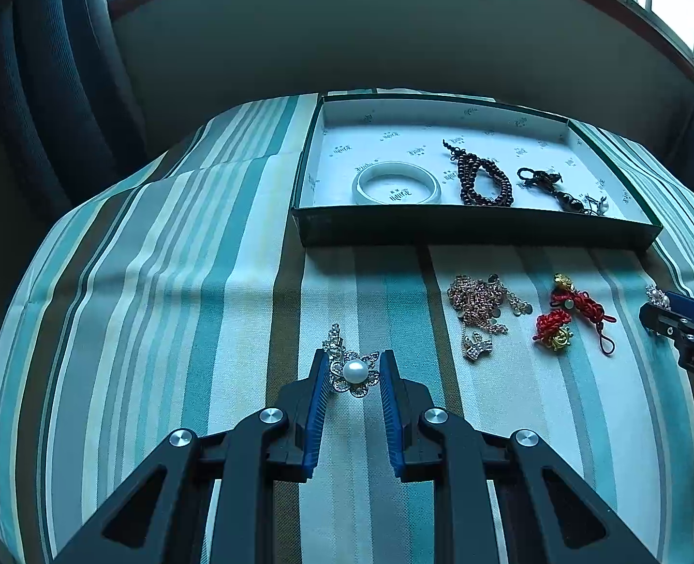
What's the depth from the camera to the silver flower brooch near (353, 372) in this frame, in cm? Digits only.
12.1

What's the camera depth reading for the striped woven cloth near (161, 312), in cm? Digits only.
17.5

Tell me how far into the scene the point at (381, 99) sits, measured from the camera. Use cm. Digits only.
29.4

